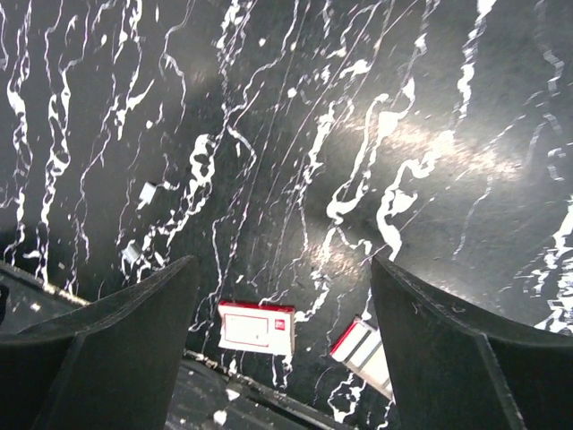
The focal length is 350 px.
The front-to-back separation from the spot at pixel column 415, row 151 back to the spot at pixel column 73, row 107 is 7.2 centimetres.
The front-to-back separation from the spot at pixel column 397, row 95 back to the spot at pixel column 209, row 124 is 4.1 centimetres.
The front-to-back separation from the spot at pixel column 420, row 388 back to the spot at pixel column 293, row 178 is 20.0 centimetres.
